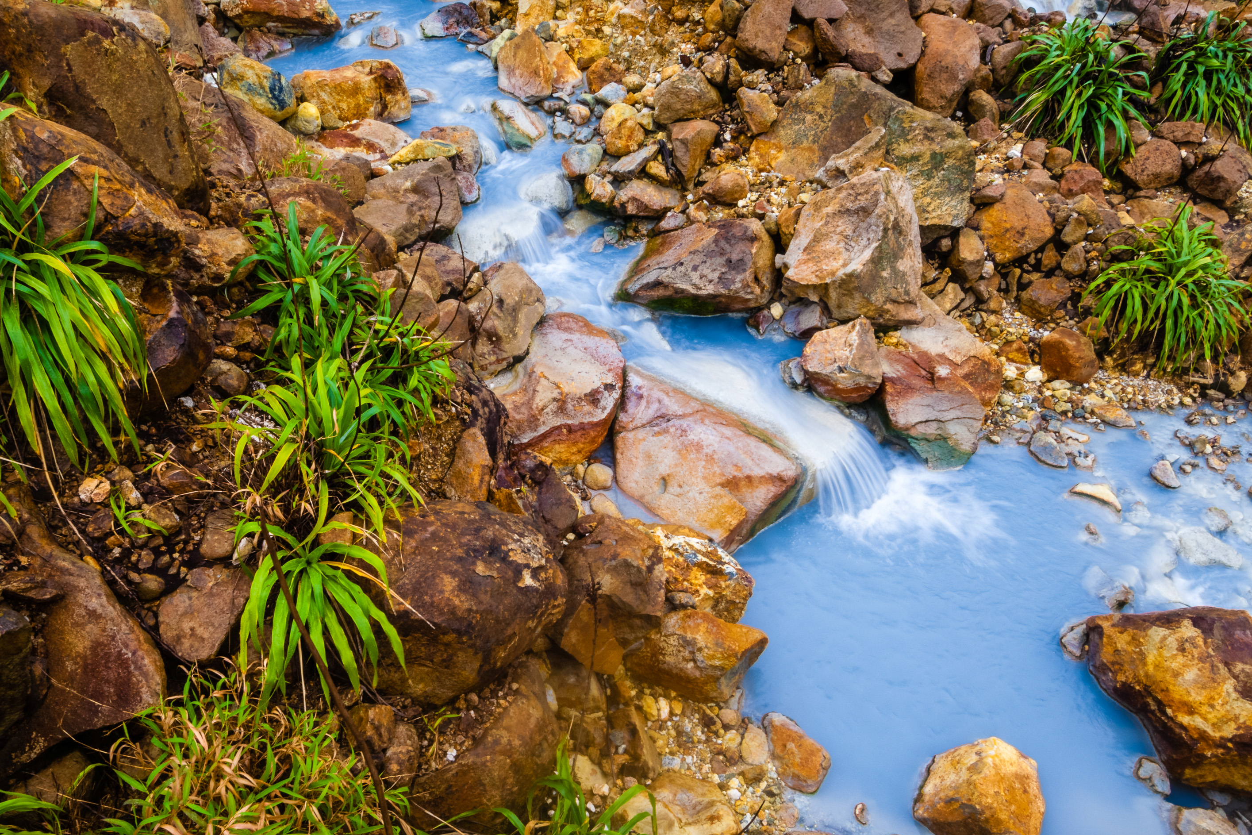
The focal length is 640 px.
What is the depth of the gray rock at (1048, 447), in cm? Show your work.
Endpoints: (1032, 436), (1066, 467)
Real size ≈ 38.5 cm
Apparent size = √((1066 − 1032)² + (467 − 436)²) = 46 px
Distance = focal length × real size / apparent size = 640 × 38.5 / 46 = 535.7 cm
